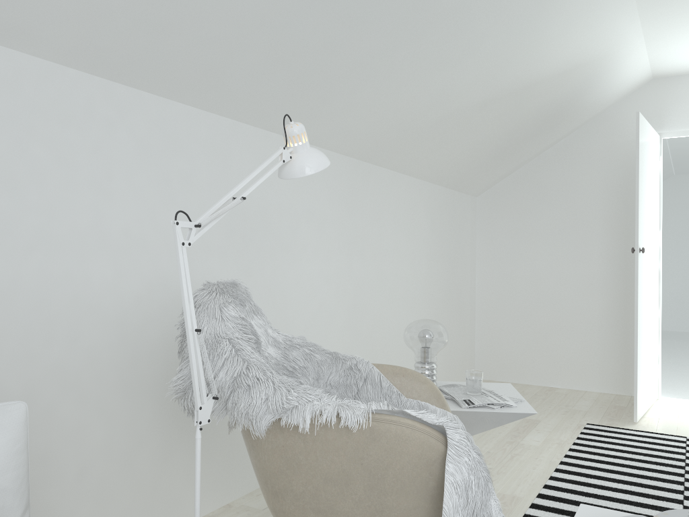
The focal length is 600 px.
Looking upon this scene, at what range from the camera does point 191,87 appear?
7.29 feet

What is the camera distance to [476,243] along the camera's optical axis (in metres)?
5.35

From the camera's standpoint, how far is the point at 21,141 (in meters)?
1.74

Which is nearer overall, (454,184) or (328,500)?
(328,500)

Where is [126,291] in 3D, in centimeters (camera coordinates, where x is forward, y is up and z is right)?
(206, -11, -75)

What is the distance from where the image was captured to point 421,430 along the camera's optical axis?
1.34 m

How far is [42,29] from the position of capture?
1.70 metres

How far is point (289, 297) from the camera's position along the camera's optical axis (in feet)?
9.49

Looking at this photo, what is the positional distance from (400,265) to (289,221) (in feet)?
4.23

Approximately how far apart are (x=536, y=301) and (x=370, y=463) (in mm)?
4034

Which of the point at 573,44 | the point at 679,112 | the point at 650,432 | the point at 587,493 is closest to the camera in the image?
the point at 587,493

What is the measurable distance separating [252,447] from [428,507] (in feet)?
1.50

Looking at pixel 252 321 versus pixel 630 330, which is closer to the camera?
pixel 252 321

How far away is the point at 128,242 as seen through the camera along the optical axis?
2069 mm

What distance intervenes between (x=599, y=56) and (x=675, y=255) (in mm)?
6894

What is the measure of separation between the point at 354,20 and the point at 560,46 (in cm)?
161

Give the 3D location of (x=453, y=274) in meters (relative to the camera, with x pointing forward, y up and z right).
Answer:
(4.85, -0.13, 0.88)

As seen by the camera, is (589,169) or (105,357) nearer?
(105,357)

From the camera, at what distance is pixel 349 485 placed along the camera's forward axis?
140 centimetres

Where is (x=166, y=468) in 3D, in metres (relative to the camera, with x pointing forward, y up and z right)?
(2.22, -0.78, -0.66)

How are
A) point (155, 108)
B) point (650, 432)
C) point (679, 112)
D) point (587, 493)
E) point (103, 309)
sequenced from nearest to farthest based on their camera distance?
point (103, 309), point (155, 108), point (587, 493), point (650, 432), point (679, 112)

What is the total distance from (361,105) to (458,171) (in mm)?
1758

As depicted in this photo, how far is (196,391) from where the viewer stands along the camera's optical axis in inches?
47.2
